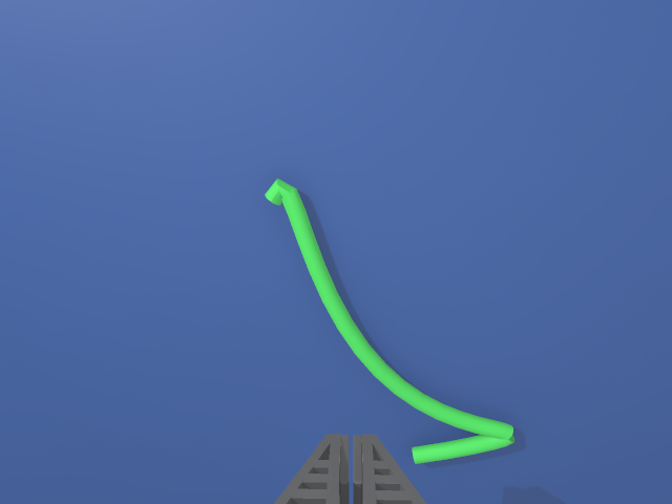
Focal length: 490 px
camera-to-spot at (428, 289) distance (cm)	17.5
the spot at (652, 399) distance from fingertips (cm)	11.8
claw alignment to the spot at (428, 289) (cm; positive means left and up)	(-2.7, 2.5)
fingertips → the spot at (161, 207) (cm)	10.5
